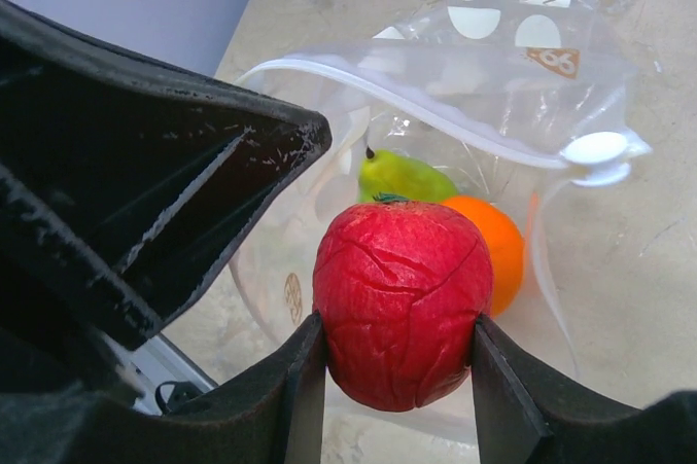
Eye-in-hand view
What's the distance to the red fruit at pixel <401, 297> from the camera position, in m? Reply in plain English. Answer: Around 0.123 m.
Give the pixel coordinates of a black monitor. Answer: There isn't a black monitor in this view.
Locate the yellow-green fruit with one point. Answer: <401, 177>
